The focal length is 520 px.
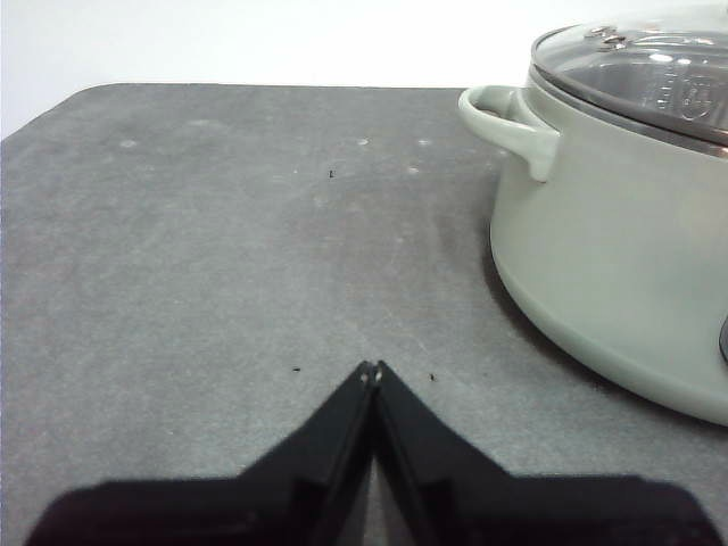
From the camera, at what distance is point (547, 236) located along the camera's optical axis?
251mm

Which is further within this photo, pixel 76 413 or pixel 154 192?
pixel 154 192

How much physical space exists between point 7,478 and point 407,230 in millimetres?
279

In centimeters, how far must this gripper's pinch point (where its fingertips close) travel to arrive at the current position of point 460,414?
13.3

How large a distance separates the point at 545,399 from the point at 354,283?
13.8 centimetres

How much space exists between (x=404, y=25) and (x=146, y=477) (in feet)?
2.049

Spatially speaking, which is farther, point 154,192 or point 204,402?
point 154,192

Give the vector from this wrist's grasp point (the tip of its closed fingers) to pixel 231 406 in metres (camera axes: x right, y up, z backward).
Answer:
(-0.069, -0.039, -0.122)

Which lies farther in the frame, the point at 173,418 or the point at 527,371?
the point at 527,371

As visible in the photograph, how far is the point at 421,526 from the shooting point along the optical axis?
0.241ft

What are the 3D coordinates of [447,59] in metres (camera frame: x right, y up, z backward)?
(0.101, 0.288, -0.697)

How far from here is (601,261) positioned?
8.90 inches

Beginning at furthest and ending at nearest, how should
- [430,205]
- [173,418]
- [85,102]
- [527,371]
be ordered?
[85,102] > [430,205] > [527,371] > [173,418]

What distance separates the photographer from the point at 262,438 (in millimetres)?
240

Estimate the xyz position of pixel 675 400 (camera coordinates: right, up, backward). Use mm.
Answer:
(134, -57, -230)

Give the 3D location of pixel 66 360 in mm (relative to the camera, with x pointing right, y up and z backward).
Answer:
(-164, -46, -279)

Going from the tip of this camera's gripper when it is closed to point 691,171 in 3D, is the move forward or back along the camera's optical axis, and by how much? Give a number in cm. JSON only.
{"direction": "forward", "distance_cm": 5.4}

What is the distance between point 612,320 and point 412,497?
0.182 m

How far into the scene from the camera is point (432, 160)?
502 millimetres

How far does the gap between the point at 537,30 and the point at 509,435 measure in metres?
0.600

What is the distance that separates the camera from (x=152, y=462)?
0.754 feet

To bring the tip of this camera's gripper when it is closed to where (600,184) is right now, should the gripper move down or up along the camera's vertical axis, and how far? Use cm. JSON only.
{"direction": "up", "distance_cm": 6.4}

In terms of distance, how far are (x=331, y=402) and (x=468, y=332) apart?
0.204 meters

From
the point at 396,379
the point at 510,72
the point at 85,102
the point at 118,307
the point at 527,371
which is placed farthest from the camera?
the point at 510,72

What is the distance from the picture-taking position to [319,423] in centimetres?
9.6

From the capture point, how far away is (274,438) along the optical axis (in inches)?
9.45

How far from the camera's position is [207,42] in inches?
27.15
